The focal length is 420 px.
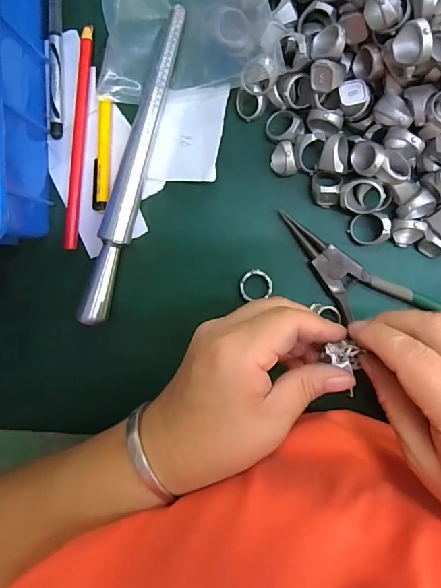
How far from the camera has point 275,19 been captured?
26.3cm

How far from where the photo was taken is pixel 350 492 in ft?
0.755

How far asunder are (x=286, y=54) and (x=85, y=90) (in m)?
0.152

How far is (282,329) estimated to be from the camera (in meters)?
0.212

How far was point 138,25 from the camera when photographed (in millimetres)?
292

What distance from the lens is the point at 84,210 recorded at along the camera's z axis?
312mm

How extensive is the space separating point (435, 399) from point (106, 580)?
153 mm

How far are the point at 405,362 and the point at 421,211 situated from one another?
0.470 ft

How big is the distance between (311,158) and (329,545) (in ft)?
0.752

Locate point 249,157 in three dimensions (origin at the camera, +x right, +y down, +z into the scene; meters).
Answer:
(0.023, -0.104, 0.301)

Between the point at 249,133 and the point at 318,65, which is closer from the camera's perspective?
the point at 318,65

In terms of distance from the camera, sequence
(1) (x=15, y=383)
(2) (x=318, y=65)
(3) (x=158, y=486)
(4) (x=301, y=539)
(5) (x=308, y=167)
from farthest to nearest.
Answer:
1. (1) (x=15, y=383)
2. (5) (x=308, y=167)
3. (2) (x=318, y=65)
4. (3) (x=158, y=486)
5. (4) (x=301, y=539)

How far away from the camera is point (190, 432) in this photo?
20.9 centimetres

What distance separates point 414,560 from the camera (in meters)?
0.202

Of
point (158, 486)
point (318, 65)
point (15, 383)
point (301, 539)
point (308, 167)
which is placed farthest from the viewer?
point (15, 383)

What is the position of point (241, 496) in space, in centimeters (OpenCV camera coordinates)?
(1.1, 9.5, 21.1)

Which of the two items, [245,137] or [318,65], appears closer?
[318,65]

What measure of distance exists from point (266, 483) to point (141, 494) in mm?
61

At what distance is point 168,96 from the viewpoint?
30.0 centimetres

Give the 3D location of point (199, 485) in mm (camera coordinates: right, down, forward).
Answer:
(-9, 92, 218)

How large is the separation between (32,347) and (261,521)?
21.6cm

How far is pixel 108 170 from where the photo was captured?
1.004ft

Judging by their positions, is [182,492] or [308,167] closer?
[182,492]
